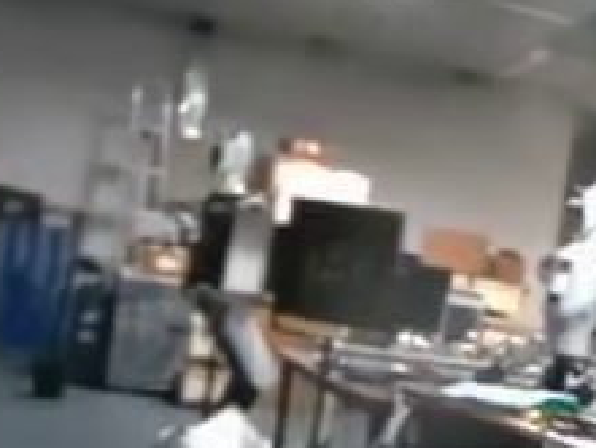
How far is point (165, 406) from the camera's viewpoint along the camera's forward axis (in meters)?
6.005

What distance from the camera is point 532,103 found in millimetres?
7296

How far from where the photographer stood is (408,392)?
7.727 ft

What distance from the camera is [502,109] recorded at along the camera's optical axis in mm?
7356

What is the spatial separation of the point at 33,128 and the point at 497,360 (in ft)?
18.349

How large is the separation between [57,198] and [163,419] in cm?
289.4

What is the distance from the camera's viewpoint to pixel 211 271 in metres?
3.208

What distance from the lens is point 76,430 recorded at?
4.966 m

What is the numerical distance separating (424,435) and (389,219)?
2120 mm

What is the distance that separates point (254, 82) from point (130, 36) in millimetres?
1106

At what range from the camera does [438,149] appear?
7.439 meters

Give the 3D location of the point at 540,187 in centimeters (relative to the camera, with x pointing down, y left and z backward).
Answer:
(-31.2, -202.2, -722.8)

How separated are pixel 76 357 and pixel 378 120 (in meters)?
3.002

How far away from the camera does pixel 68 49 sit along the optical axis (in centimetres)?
796.1

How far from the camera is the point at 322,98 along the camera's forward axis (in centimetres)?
761.9

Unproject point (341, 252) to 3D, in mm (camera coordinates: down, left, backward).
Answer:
(76, -121, -2359)

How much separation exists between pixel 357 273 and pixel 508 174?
17.223ft

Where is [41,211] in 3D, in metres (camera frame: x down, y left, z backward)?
(-0.071, 2.020, -7.824)
